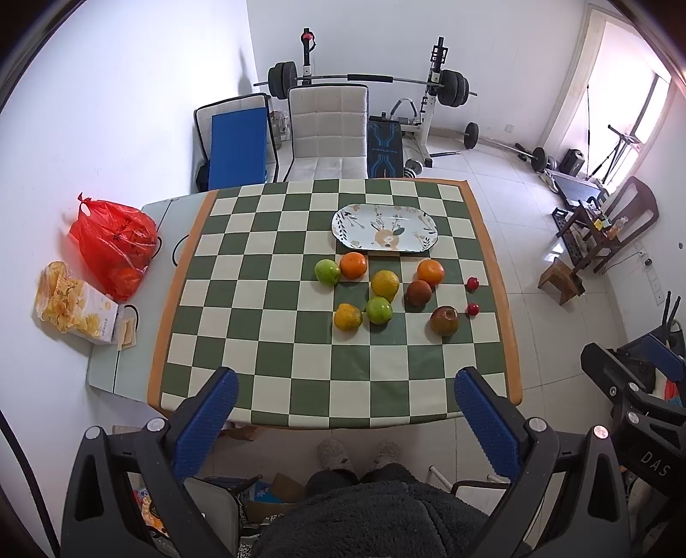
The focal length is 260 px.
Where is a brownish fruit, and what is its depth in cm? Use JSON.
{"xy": [419, 292], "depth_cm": 54.1}
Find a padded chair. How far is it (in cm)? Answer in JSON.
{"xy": [328, 128], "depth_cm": 116.0}
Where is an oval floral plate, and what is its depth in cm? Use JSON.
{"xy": [384, 226], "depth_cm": 67.0}
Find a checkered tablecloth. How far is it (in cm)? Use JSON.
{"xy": [274, 343], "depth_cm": 53.5}
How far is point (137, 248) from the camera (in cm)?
56.3
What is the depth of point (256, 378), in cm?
49.9
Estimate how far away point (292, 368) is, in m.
0.51
